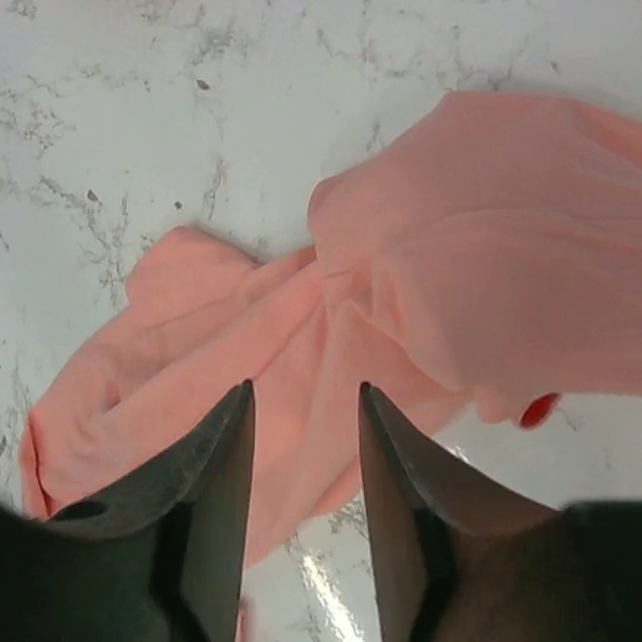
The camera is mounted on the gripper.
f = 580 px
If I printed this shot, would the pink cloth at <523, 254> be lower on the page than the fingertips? no
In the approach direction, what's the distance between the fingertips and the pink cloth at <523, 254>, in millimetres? 62
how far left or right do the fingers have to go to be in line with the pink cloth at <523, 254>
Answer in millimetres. right by 74
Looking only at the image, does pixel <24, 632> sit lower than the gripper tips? yes
